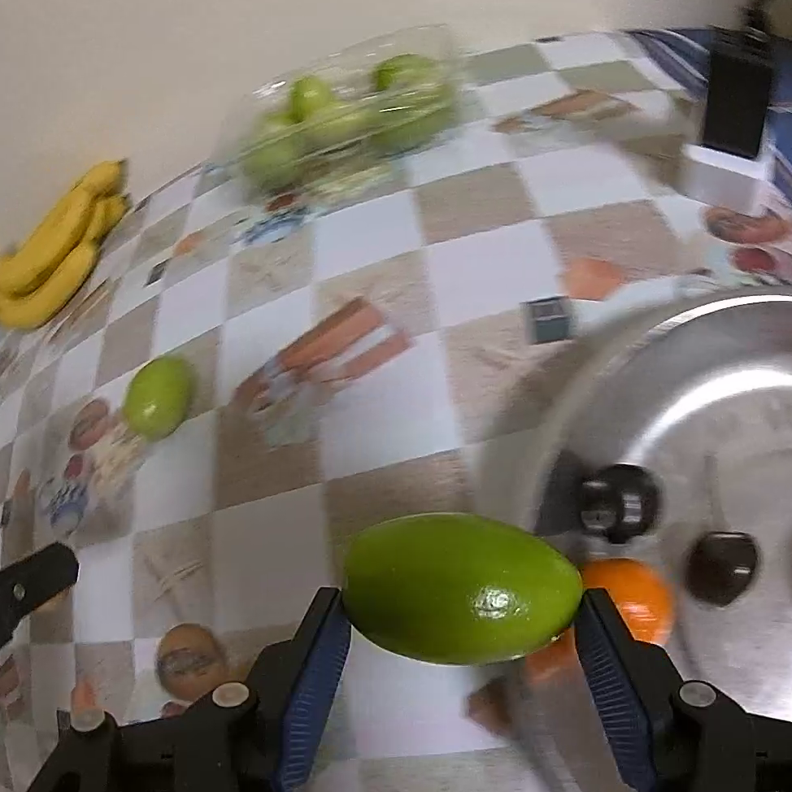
> Wider than 0.08 metres? I mean the large green fruit. Reply YES or NO.
NO
> From this vantage point, how far off is the large green fruit, in m? No need to be exact.
0.10 metres
> Estimate the physical length of the large green fruit from the picture. (in m) No need to be exact.
0.06 metres
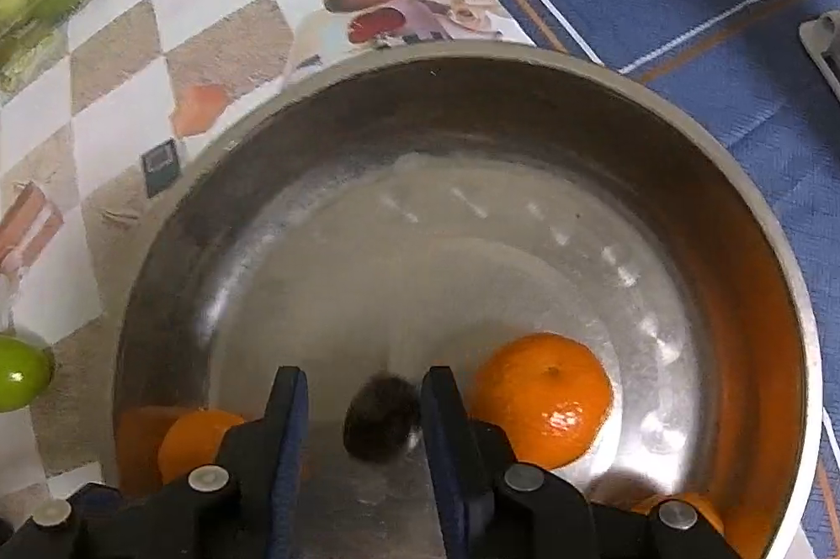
> Wider than 0.01 metres? I mean the cherry. Reply YES or NO.
YES
> From this vantage point, how far off is the steel bowl, in m? No need to be exact.
0.14 metres
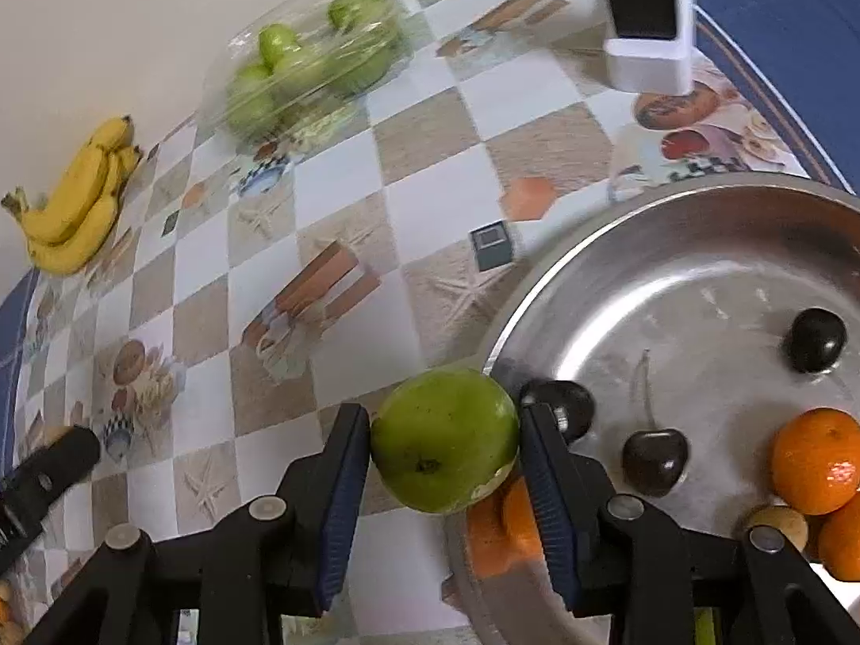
> Wider than 0.019 metres? I mean the green apple. Reply YES or NO.
YES
> From this vantage point, how far off is the silver plate, in m? No need to be exact.
0.19 metres
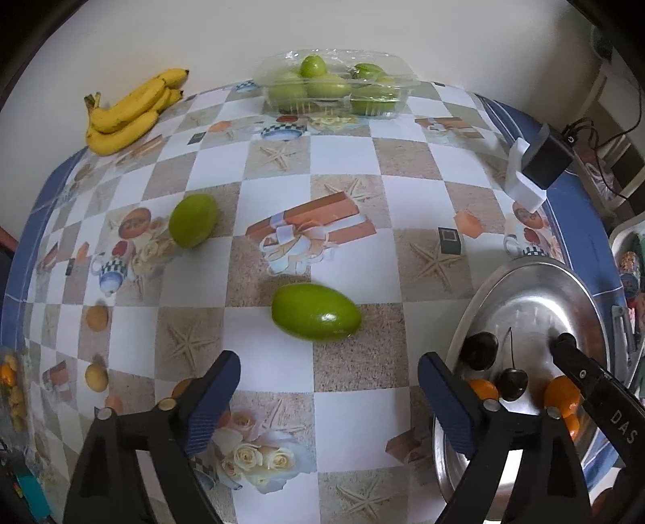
> Wider than 0.02 metres? I mean the green mango. Reply YES or NO.
YES
> From this vantage point, how far off is the checked tablecloth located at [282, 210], in m? No need to be exact.
0.20 metres
